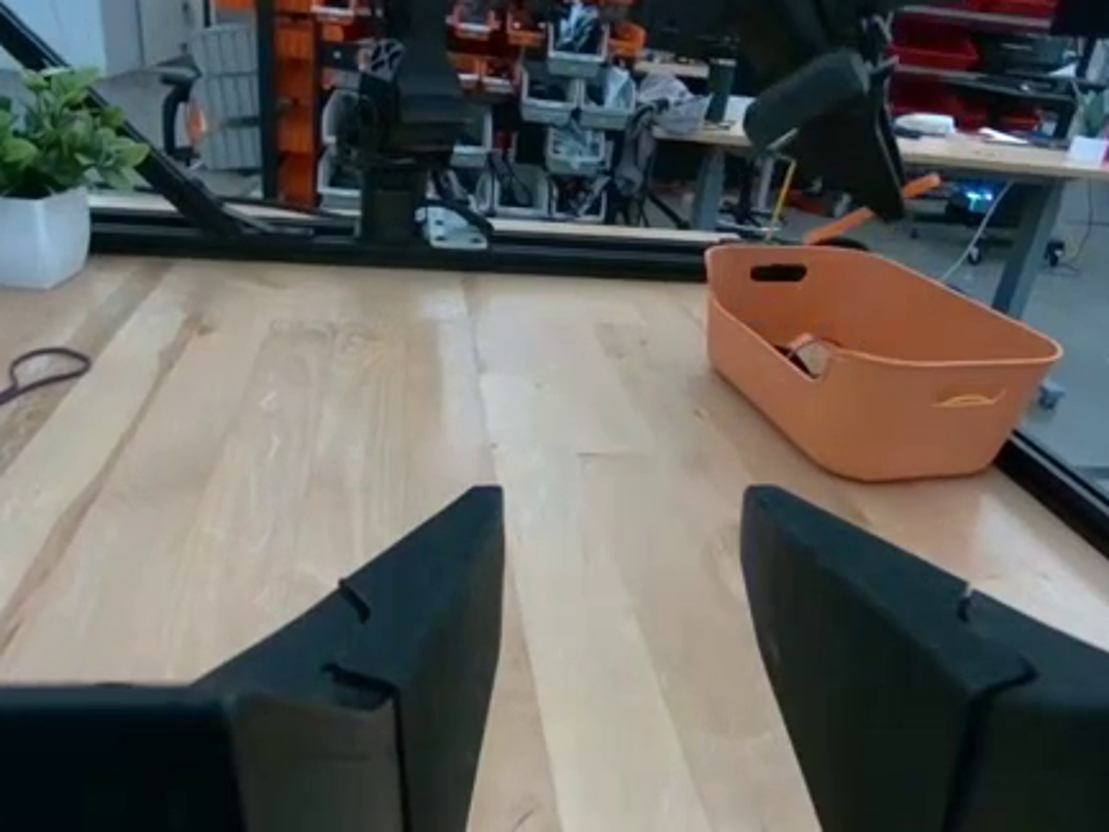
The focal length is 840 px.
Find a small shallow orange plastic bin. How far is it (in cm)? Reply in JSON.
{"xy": [930, 367], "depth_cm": 41.6}
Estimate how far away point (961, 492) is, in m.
0.45
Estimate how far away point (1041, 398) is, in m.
2.74
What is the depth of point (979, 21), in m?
4.31
